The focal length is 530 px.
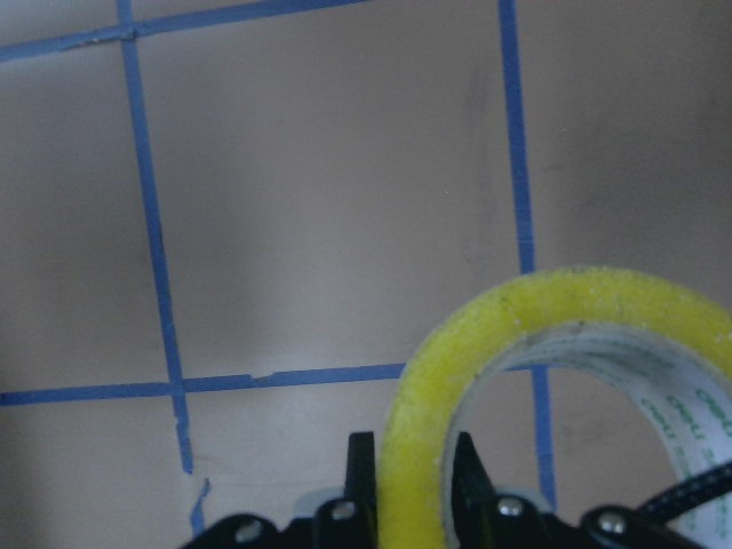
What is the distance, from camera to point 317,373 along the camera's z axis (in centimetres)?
35.8

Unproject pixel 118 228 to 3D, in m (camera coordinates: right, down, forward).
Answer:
(-0.170, -0.033, 0.362)

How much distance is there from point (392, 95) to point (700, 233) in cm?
20.6

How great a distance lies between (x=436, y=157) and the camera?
333mm

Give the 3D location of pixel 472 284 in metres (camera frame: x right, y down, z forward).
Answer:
(0.067, 0.005, 0.339)

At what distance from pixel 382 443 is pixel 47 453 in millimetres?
363

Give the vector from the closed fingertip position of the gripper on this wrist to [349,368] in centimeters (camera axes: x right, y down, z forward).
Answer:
(-2.4, 0.4, 19.4)

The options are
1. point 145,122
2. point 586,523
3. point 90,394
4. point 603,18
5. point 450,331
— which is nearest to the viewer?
point 586,523

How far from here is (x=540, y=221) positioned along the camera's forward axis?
330mm

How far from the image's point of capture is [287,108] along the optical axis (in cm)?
34.0

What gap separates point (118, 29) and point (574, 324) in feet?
1.145

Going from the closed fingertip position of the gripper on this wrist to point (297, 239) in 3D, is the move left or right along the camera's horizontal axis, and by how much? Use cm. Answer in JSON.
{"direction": "left", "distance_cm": 5.8}

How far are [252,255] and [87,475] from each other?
207 millimetres

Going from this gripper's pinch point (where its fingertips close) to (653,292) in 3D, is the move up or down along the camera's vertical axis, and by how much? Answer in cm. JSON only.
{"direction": "up", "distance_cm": 5.4}

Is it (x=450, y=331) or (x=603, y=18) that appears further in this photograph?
(x=603, y=18)

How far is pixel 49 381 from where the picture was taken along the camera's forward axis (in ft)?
1.253

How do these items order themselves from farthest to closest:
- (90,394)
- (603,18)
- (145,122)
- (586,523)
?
(90,394)
(145,122)
(603,18)
(586,523)

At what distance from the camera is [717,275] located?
322mm

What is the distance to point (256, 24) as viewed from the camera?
1.102ft

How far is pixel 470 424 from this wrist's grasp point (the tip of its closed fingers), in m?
0.202

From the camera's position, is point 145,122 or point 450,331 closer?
point 450,331

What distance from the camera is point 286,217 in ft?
1.142

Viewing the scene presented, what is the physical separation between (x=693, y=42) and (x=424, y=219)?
18.6cm

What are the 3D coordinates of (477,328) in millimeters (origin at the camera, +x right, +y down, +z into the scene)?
(28, 13, 133)

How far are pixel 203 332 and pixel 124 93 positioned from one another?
6.59 inches

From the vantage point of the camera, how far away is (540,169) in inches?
12.86

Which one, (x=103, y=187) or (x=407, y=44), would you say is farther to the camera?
(x=103, y=187)
